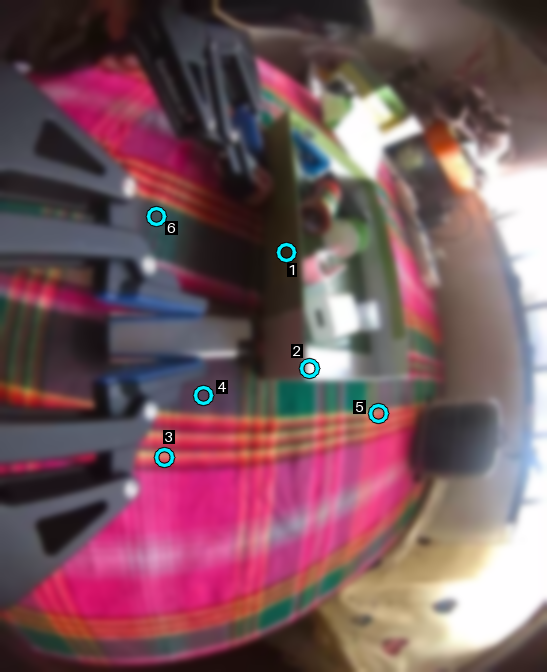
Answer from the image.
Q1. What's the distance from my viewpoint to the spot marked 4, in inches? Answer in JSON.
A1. {"answer_in": 5}

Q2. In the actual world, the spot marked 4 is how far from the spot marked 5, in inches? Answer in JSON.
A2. {"answer_in": 8}

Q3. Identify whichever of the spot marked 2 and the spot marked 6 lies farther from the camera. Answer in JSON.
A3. {"answer": "spot marked 2"}

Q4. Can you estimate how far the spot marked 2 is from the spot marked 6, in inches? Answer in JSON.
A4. {"answer_in": 6}

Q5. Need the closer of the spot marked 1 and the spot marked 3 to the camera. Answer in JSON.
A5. {"answer": "spot marked 3"}

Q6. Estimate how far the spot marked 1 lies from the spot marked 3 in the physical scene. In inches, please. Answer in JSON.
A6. {"answer_in": 5}

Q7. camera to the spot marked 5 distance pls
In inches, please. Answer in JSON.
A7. {"answer_in": 10}

